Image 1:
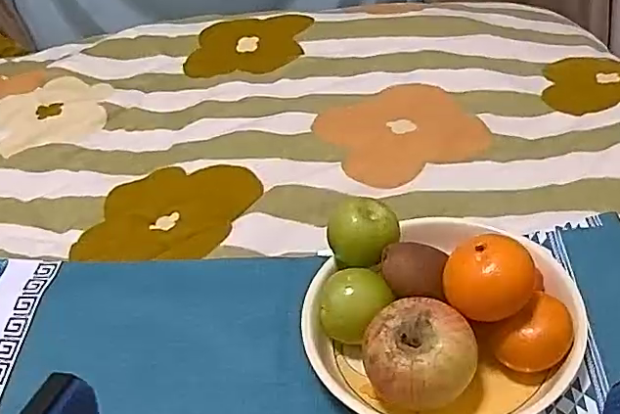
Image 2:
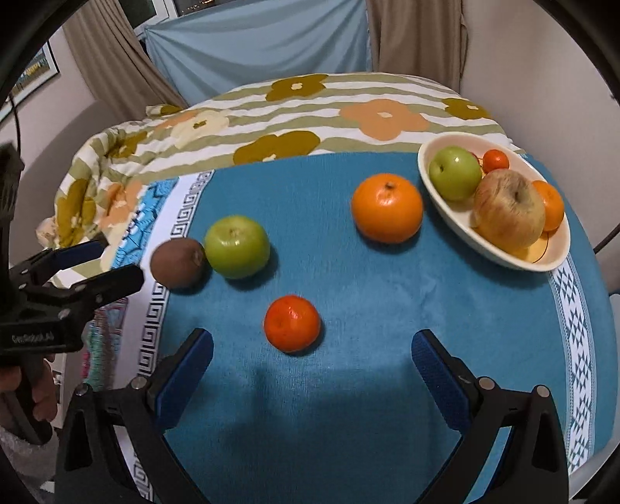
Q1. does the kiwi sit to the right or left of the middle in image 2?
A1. Left.

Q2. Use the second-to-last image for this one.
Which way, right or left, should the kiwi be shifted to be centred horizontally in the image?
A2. Left.

